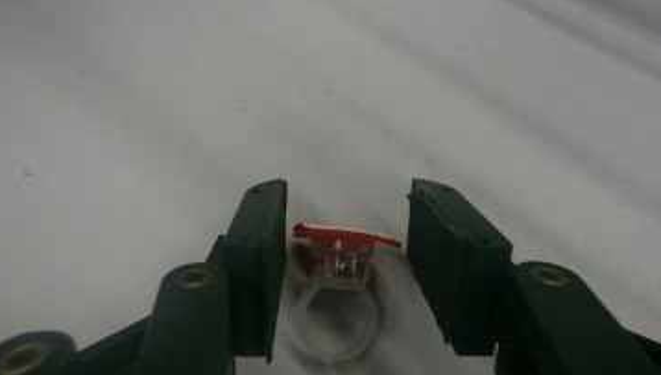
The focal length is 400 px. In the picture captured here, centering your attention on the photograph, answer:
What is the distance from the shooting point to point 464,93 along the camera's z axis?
141 millimetres

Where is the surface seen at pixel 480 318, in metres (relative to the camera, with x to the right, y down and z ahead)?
(0.027, 0.024, 0.073)

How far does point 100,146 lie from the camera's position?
12.9 cm

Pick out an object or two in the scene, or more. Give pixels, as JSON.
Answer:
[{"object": "small clear ring", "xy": [335, 313]}]

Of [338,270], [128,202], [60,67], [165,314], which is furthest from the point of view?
[60,67]

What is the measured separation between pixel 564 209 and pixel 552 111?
0.036 metres

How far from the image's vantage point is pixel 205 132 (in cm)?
13.2

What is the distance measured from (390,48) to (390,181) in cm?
5.6

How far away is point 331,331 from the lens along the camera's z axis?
105 mm

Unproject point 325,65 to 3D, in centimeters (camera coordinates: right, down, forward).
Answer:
(-0.2, -4.4, 14.6)

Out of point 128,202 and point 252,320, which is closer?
point 252,320

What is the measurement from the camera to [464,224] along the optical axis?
76 mm

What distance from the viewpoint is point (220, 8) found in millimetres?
158

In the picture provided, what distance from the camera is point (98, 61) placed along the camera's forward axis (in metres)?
0.145

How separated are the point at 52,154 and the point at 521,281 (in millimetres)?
139

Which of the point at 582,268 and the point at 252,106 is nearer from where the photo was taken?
the point at 582,268

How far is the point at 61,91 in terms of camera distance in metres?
0.139

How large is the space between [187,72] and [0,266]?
84 mm
